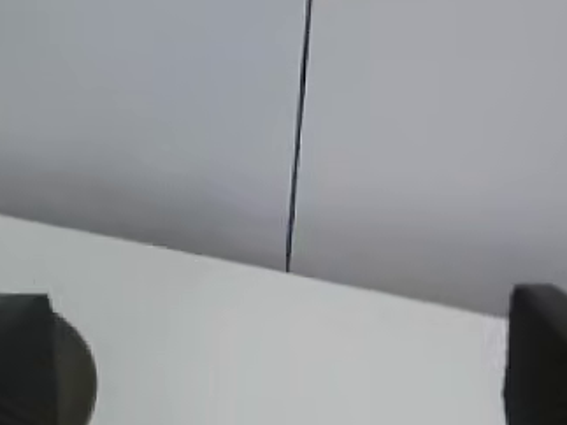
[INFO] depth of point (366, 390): 725 millimeters.
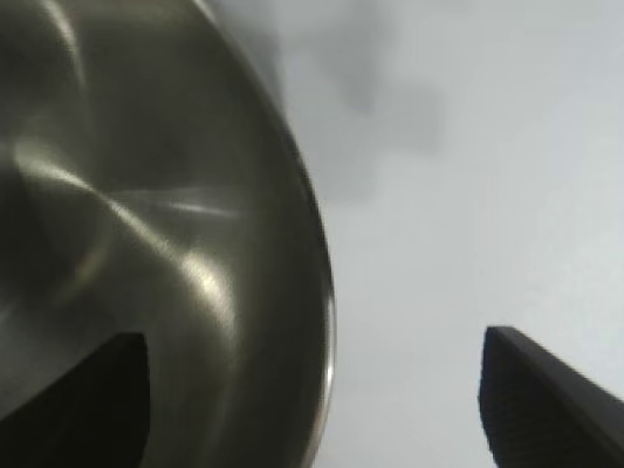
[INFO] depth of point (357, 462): 198 millimeters.
